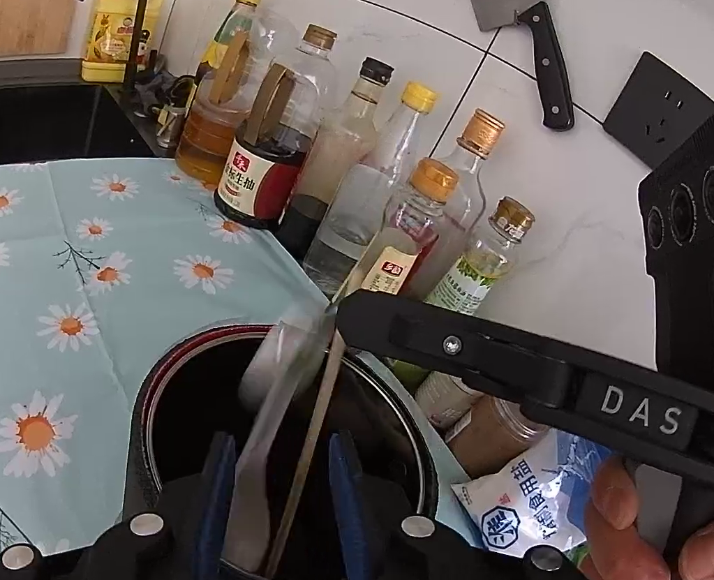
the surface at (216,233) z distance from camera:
49 centimeters
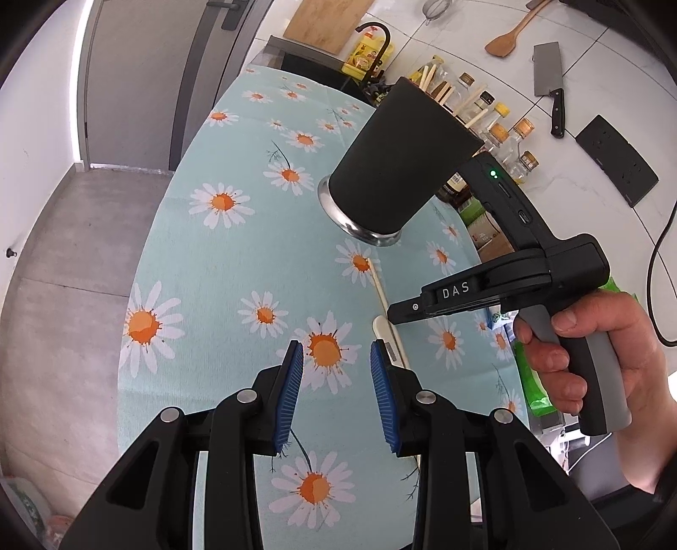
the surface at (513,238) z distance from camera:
13 centimeters
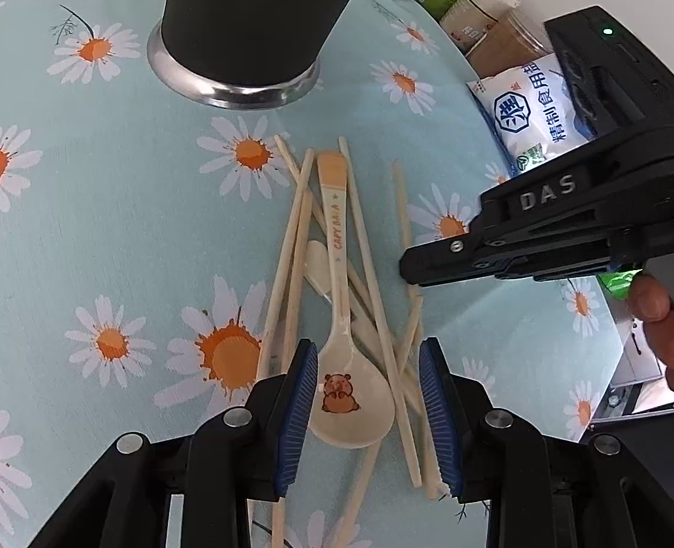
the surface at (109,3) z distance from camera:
17 centimeters
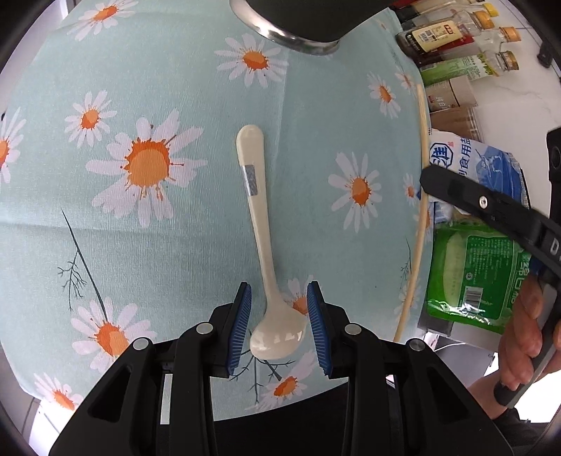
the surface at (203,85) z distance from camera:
11 centimeters
